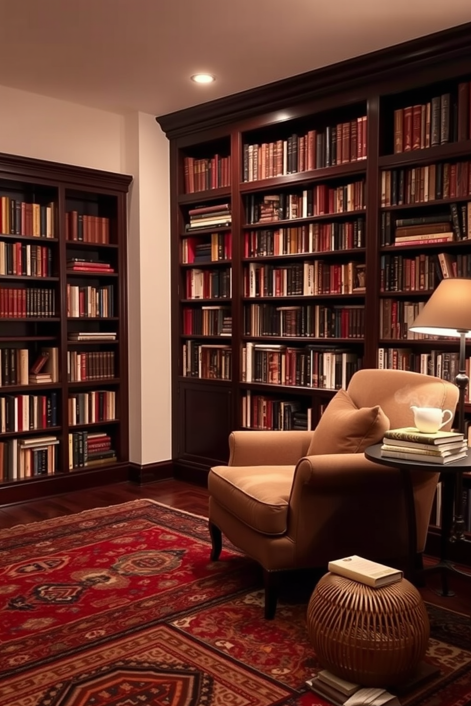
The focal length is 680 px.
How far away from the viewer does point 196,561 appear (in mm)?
3347

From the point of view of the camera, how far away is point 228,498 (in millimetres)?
3011

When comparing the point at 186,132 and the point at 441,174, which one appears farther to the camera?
the point at 186,132

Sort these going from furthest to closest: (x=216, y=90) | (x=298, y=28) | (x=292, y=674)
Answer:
(x=216, y=90)
(x=298, y=28)
(x=292, y=674)

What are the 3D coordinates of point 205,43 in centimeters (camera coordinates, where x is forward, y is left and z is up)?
(367, 16, 166)

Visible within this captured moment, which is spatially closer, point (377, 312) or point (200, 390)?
point (377, 312)

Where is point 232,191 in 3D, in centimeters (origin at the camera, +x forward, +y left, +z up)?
(469, 2, 111)

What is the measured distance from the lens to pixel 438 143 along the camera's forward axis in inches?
141

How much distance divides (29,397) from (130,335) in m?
0.89

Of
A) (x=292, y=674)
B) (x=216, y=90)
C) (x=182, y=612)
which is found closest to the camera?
(x=292, y=674)

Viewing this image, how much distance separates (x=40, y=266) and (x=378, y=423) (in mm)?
2741

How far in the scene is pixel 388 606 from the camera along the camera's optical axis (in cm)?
215

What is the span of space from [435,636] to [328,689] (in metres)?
0.62

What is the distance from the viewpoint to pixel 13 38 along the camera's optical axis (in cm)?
361

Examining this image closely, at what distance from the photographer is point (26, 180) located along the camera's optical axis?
449 centimetres

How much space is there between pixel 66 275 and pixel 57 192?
568 millimetres

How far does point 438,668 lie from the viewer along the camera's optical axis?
2.30 m

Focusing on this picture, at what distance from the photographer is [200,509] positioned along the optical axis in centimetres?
431

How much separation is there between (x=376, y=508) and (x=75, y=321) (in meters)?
2.89

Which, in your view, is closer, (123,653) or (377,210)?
(123,653)

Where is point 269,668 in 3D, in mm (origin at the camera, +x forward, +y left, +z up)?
(2332, -118, -1080)

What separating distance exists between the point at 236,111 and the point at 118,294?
1545mm

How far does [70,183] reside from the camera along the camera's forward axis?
4718 mm
